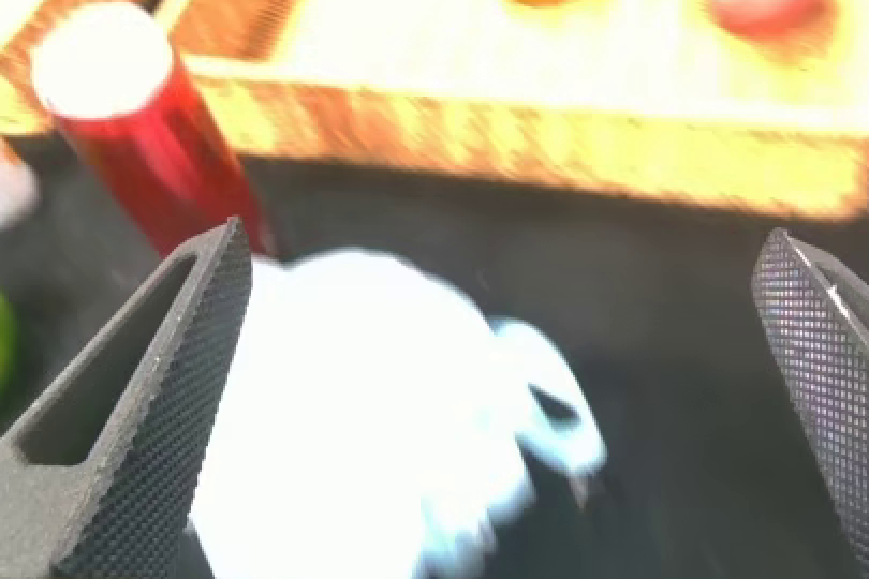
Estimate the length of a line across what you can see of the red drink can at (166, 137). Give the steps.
Real span ≈ 5.0 cm
Edges: (99, 177), (208, 113)
Span in pixels = √((208 − 99)² + (177 − 113)²) = 126 px
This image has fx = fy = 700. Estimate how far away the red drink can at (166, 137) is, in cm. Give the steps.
Depth = focal length × real span / span in pixels = 700 × 5.0 / 126 = 27.8 cm
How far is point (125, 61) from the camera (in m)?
0.263
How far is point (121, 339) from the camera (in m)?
0.098
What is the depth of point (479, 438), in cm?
24.4
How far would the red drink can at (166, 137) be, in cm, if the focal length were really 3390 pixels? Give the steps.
Depth = focal length × real span / span in pixels = 3390 × 5.0 / 126 = 134.5 cm
